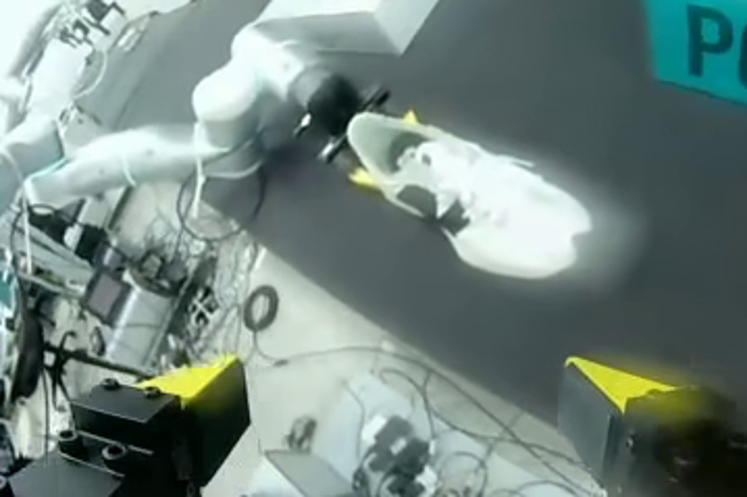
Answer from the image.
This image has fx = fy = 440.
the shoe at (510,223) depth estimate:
40.3 cm.
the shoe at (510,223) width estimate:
9.6 cm.
